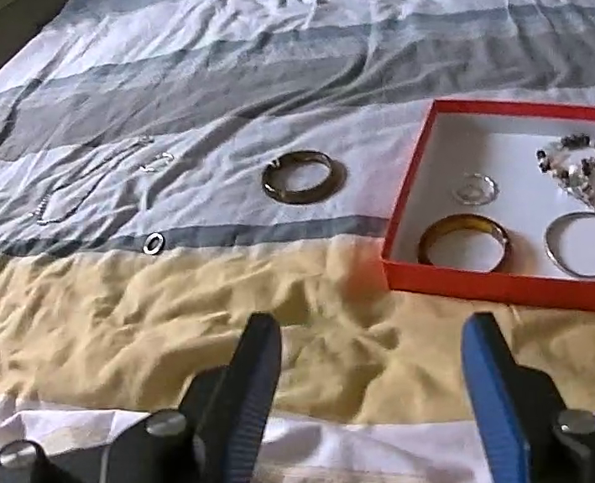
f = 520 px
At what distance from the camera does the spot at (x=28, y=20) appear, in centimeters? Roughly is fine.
181 cm or so.
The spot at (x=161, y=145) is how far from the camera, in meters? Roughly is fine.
It's 0.61 m away.
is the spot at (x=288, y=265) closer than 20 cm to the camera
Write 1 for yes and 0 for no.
0
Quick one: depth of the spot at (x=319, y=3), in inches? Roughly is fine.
It's about 33 in away.
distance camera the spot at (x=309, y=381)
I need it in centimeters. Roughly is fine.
34 cm from the camera.
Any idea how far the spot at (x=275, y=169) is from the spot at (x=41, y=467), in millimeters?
It comes to 463 mm.
